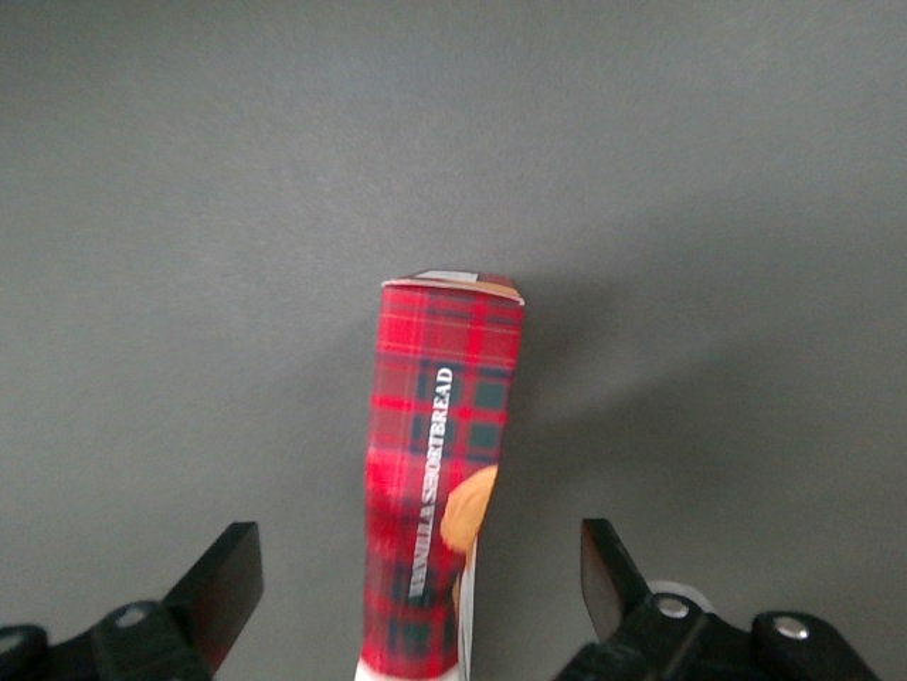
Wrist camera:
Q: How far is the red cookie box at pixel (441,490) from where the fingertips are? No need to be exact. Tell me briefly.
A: About 16 millimetres straight-line.
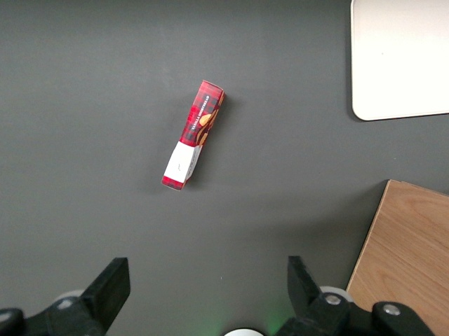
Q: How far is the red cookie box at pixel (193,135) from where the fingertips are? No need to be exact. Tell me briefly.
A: About 375 millimetres straight-line.
